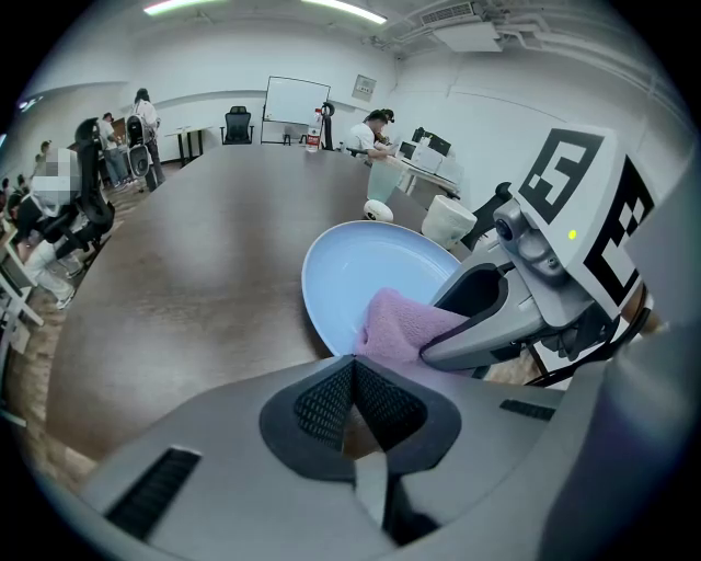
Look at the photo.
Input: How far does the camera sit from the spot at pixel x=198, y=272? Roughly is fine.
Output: Around 158mm
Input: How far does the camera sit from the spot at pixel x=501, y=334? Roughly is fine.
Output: Around 77mm
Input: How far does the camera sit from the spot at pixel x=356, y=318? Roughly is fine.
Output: Around 168mm
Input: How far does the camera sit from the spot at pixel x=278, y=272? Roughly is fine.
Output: Around 192mm
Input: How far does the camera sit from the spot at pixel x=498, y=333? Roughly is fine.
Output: Around 79mm
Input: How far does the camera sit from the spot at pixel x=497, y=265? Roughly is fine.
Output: Around 107mm
